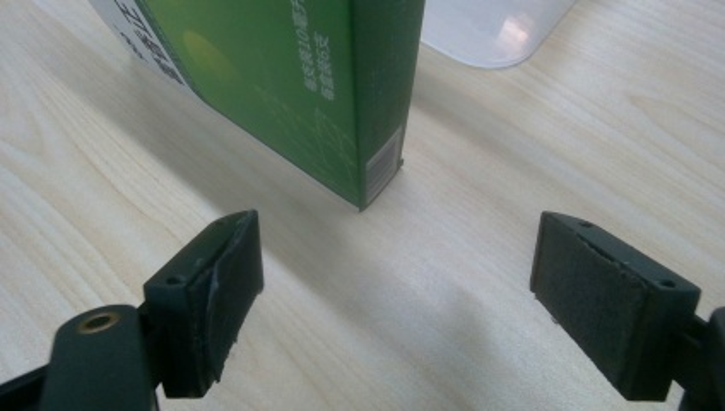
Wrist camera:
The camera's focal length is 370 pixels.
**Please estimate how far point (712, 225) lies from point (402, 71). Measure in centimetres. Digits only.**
13.7

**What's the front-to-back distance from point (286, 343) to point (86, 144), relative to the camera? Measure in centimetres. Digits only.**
3.4

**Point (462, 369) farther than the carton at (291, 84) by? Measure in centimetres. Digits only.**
2.0

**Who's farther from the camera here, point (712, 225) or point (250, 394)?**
point (712, 225)

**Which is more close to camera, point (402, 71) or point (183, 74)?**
point (402, 71)

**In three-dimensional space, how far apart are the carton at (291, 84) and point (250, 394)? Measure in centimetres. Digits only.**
9.7

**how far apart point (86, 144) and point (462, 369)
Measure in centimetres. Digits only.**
17.6

